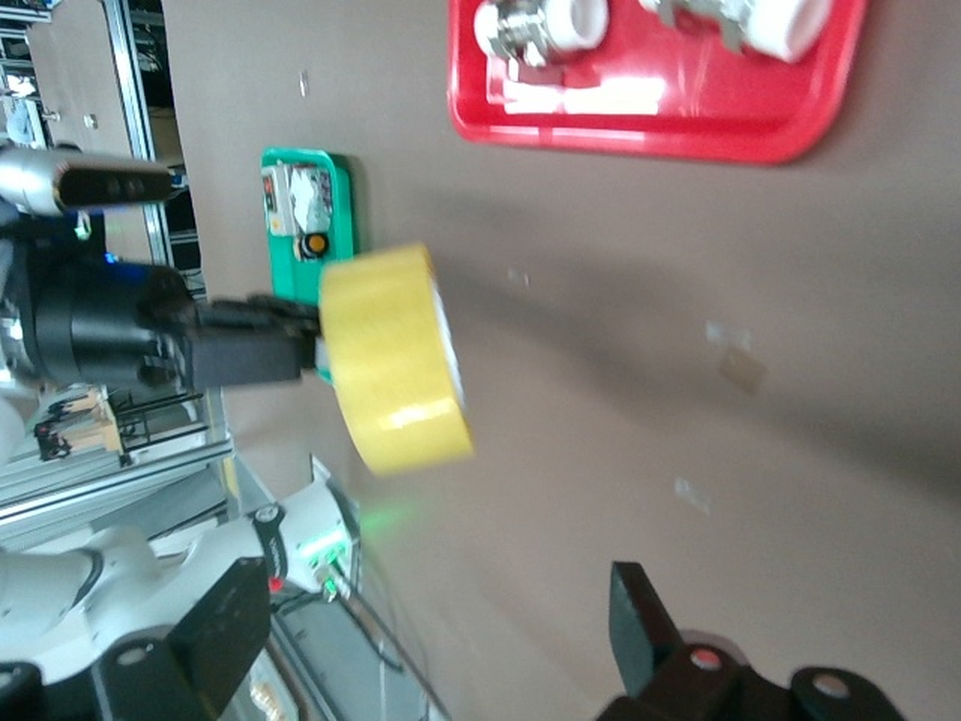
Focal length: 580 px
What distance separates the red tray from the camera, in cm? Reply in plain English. It's 38.3 centimetres away.
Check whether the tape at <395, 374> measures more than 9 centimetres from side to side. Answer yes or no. no
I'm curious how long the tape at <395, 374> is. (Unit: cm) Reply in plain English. 12.7 centimetres, roughly.
